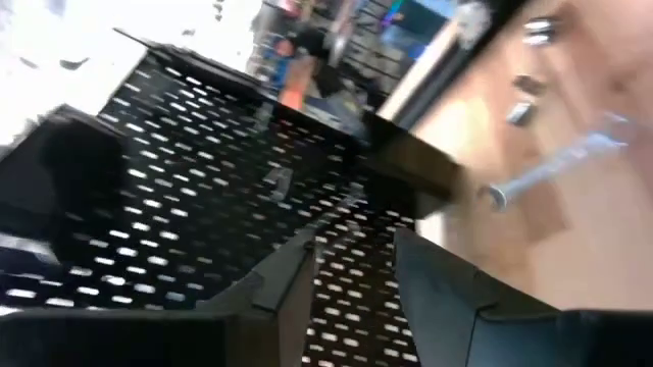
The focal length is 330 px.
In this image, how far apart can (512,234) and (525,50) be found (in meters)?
0.24

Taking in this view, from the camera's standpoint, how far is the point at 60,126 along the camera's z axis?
0.676 feet

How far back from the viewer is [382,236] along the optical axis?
17.07 inches

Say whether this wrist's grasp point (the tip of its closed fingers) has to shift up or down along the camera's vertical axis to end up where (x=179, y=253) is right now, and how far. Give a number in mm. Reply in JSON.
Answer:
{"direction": "down", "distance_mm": 42}

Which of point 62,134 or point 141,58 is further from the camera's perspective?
point 141,58

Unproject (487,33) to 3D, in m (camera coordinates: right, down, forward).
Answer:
(0.233, -0.225, 0.481)

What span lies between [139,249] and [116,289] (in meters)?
0.04

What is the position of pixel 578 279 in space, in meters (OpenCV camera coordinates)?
(0.199, 0.075, 0.260)

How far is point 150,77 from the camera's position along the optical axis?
15.45 inches

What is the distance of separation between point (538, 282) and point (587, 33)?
258 mm

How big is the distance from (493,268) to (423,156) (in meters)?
0.15

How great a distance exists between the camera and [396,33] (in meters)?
2.25

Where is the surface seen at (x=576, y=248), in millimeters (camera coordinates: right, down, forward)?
(205, 51, 270)

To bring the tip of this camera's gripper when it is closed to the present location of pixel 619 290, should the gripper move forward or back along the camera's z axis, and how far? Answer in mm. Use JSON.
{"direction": "forward", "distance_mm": 122}

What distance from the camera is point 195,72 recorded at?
419mm

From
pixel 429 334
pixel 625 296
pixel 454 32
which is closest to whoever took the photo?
pixel 429 334

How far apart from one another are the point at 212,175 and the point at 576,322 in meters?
0.36

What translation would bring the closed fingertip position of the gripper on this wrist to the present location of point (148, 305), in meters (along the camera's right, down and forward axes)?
(-0.158, 0.079, 0.159)

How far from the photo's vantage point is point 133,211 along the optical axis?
0.30m

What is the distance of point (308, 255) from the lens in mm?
84

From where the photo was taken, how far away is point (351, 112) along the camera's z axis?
1.208ft

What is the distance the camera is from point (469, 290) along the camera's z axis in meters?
0.07

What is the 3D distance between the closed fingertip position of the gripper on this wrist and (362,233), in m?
0.31

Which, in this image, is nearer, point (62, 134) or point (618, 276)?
point (62, 134)

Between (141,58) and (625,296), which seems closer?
(625,296)

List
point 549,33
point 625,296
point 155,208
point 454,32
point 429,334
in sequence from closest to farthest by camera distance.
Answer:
point 429,334, point 625,296, point 155,208, point 549,33, point 454,32

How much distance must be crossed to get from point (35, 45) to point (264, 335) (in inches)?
130.96
